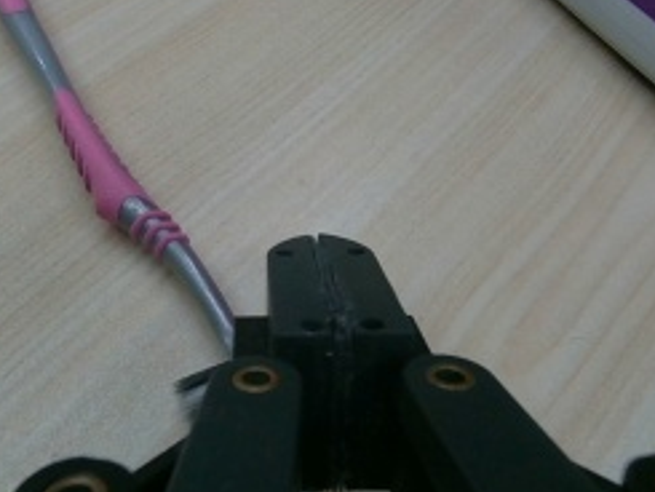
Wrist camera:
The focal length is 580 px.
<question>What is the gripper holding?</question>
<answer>Nothing; its jaws are closed.</answer>
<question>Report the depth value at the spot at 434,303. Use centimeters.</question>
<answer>13.3 cm.</answer>
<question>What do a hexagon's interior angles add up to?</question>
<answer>The interior angles of a hexagon add up to 720 degrees.</answer>
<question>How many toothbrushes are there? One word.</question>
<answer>One</answer>
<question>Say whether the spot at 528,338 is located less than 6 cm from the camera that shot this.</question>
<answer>No.</answer>
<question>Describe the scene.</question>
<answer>A black gripper with its jaws closed reaches over a pale surface with a wood grain pattern. A pink and grey toothbrush lies on the left, partly hidden behind the gripper. The edge of a light-coloured object with a bit of purple shows in the top right corner.</answer>
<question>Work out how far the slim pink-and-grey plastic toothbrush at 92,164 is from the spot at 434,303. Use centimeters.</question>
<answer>8.5 cm.</answer>
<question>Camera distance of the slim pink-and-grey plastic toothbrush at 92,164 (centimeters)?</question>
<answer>13.0 cm.</answer>
